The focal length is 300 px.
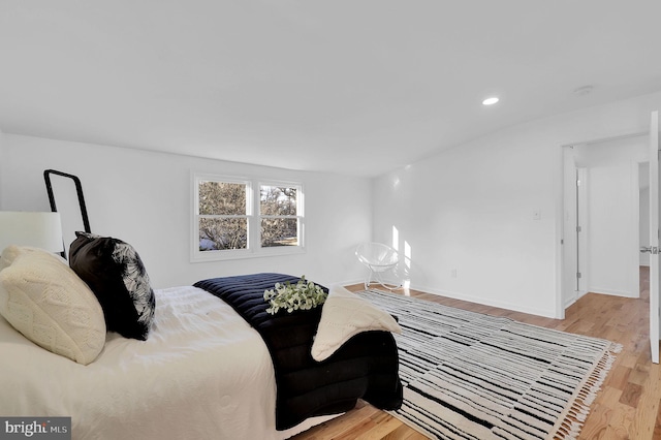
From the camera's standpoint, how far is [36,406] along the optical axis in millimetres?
965

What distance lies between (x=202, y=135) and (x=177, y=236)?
1.30m

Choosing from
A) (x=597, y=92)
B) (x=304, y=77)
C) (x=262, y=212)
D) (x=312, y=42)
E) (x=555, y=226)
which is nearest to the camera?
(x=312, y=42)

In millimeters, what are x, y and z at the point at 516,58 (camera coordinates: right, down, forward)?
(1492, -1293, 2430)

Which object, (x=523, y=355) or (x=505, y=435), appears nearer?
(x=505, y=435)

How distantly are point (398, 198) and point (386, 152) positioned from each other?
1209mm

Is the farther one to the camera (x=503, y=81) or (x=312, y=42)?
(x=503, y=81)

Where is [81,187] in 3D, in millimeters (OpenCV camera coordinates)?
(-2524, -329, 3072)

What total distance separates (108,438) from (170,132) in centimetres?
282

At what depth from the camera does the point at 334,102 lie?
2.93 m

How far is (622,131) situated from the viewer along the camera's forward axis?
318 centimetres

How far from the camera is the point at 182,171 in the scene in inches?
149

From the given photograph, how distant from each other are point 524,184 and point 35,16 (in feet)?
15.4

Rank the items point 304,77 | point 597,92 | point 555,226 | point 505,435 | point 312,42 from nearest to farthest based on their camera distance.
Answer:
point 505,435, point 312,42, point 304,77, point 597,92, point 555,226

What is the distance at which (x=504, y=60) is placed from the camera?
2.45m

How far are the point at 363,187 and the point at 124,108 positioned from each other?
13.1 ft

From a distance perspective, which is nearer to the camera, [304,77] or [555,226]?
[304,77]

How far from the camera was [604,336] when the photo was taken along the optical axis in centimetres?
304

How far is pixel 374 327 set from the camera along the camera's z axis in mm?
1636

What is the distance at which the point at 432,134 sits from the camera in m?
4.00

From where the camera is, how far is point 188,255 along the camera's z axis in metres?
3.84

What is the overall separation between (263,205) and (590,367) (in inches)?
159

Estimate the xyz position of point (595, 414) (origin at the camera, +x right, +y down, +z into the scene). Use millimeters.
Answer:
(1577, 1159, 1808)
